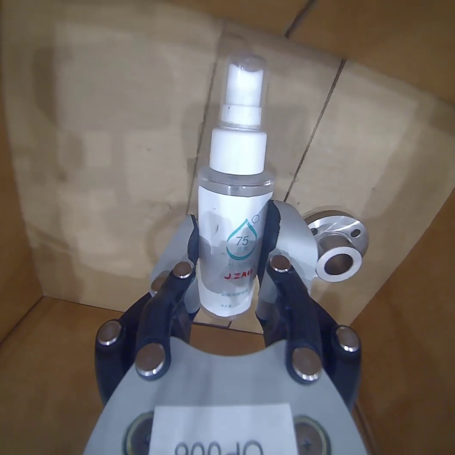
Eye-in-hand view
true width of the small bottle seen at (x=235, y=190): 4cm
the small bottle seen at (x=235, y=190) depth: 9cm
